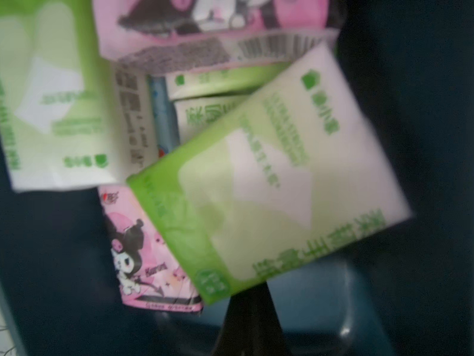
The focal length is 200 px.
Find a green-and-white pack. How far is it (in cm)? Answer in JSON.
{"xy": [281, 186], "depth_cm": 5.5}
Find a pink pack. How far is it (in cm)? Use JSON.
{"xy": [156, 287], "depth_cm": 10.5}
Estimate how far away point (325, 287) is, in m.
0.118
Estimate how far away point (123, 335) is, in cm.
12.0
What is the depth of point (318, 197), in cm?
5.4
